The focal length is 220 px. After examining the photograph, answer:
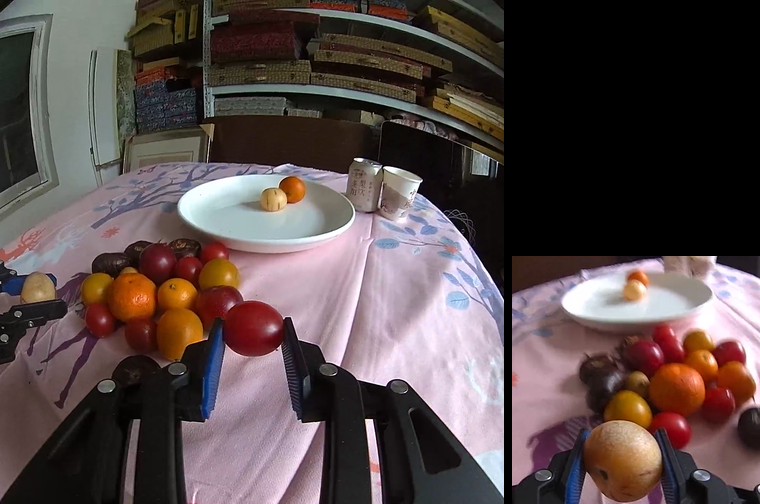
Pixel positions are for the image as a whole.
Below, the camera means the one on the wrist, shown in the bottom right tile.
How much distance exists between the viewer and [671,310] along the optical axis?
34.3 cm

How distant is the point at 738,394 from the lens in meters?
0.18

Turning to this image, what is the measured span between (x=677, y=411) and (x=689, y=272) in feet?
1.40

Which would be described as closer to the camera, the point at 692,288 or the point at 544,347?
the point at 544,347

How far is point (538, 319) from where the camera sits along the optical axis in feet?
1.23

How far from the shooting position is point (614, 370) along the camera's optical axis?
0.626 feet

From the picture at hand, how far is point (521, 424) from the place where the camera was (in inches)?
7.51

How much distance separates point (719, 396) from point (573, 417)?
0.13 m

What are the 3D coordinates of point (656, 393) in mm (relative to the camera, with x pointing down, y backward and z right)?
(11, -173, 16)

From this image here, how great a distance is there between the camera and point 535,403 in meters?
0.21

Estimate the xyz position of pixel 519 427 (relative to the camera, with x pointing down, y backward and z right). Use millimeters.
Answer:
(47, -188, -114)

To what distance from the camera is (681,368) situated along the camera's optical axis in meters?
0.18

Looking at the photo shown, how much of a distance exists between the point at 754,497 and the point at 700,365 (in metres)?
0.14

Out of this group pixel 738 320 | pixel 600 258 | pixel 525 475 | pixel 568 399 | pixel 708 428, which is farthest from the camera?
pixel 600 258

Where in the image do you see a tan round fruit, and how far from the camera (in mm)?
(624, 460), 84 mm

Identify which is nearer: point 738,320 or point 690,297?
point 738,320

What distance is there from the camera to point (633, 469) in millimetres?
83

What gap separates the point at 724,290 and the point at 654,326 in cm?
25.7
